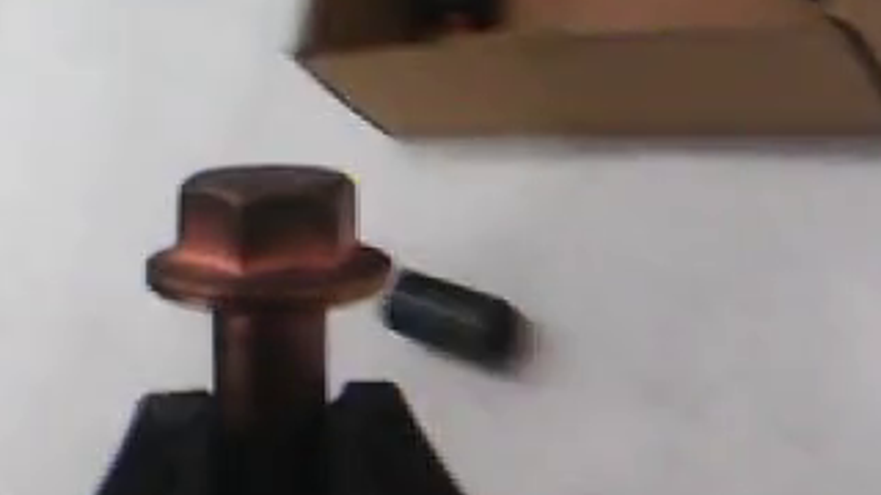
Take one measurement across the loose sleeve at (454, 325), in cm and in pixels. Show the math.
Actual size ≈ 1.9 cm
Edge pixels: (444, 356), (469, 287)
Apparent size = √((469 − 444)² + (356 − 287)²) = 73 px
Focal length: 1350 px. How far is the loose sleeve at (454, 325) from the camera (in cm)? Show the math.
Depth = focal length × actual size ÷ apparent size = 1350 × 1.9 ÷ 73 = 35.1 cm
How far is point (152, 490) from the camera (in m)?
0.097
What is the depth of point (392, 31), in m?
0.398
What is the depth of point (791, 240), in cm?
31.7
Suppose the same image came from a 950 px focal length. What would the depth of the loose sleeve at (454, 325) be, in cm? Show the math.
Depth = focal length × actual size ÷ apparent size = 950 × 1.9 ÷ 73 = 24.7 cm
